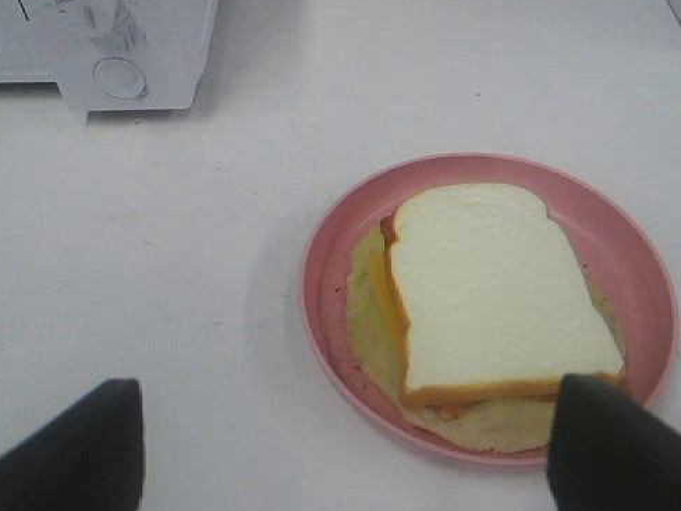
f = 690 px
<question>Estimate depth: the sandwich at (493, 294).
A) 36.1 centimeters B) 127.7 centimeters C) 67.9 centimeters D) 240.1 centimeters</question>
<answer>A</answer>
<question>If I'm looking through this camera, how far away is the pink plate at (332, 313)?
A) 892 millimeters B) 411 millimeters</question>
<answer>B</answer>
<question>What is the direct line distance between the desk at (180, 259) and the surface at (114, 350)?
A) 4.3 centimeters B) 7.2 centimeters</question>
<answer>B</answer>
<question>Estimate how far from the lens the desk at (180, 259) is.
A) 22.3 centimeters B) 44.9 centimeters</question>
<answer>B</answer>
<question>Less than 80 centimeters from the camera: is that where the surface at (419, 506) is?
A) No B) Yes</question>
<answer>B</answer>
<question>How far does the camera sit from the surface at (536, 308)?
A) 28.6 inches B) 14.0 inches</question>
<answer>B</answer>
